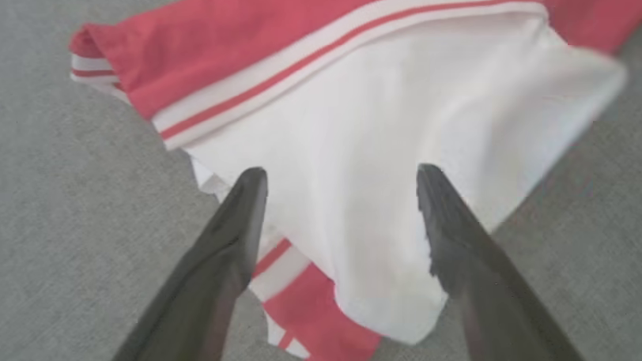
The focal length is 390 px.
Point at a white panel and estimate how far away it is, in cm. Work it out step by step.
Pixel: (388, 103)
Endpoints: (298, 250), (485, 16)
Apparent span = sqrt((485 - 298)^2 + (250 - 16)^2) = 300 px
Actual span ≈ 11.2 cm
Depth = focal length * actual span / apparent span = 390 * 11.2 / 300 = 14.6 cm
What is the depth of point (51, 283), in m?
0.16
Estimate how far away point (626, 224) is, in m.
0.16
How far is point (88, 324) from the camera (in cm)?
15.3
